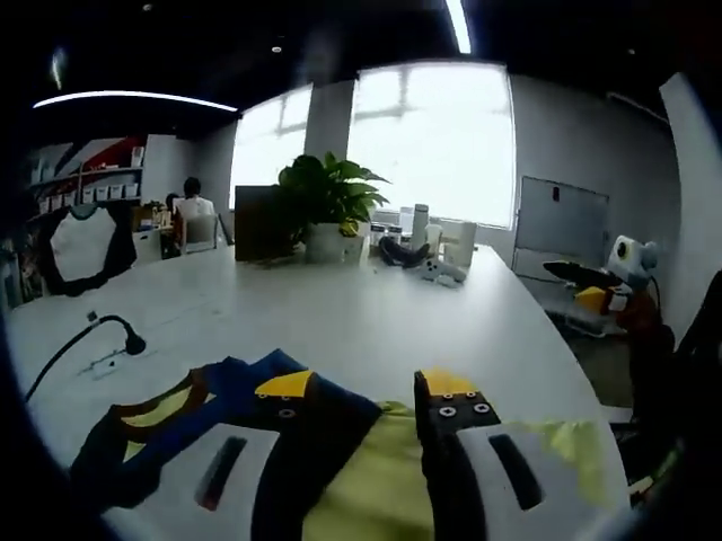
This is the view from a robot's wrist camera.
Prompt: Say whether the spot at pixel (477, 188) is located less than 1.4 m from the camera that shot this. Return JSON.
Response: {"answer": false}

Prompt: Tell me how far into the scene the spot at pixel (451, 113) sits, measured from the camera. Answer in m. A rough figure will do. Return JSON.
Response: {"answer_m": 1.89}

